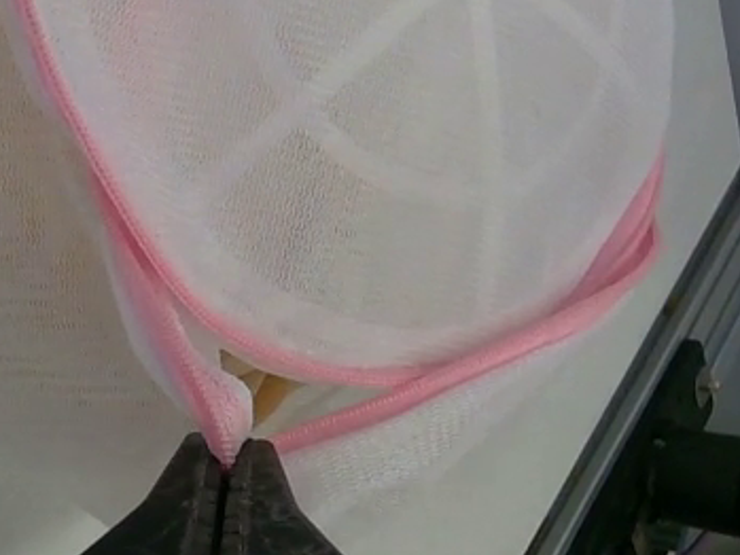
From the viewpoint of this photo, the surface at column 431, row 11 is 16.8 cm away.
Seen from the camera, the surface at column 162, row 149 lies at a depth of 14.4 cm.
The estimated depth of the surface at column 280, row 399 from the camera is 15.4 cm.
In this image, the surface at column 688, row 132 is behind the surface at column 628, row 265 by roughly 38.8 cm.
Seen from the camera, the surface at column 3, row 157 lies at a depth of 15.3 cm.
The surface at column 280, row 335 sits 14.9 cm from the camera.
